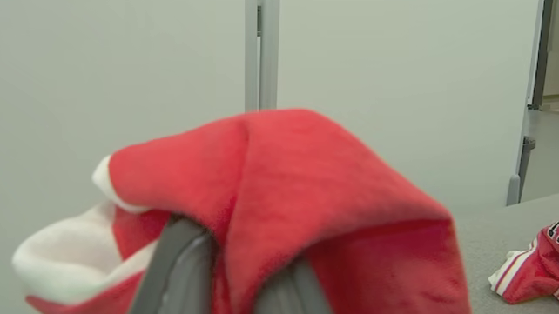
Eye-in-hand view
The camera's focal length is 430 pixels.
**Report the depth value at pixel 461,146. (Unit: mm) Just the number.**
1350

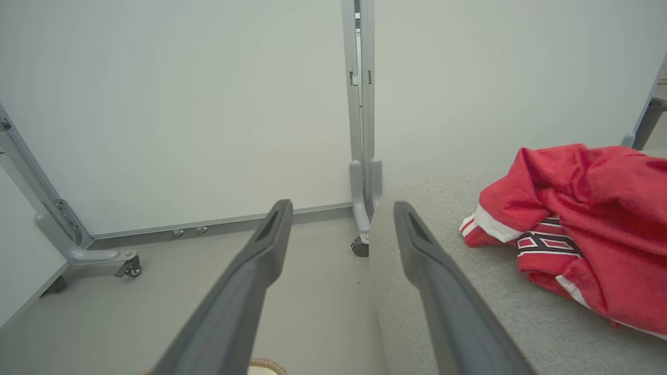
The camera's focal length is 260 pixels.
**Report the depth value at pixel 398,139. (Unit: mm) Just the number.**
802

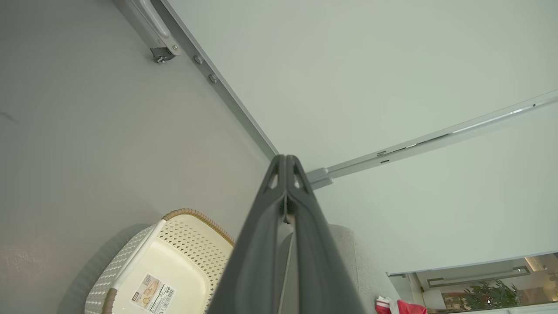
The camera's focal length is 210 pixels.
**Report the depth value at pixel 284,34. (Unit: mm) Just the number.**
678

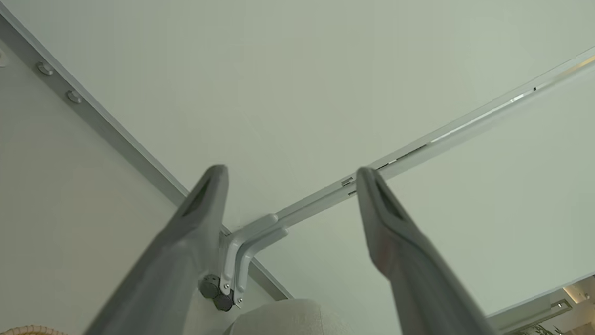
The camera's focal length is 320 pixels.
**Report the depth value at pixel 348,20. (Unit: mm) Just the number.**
702

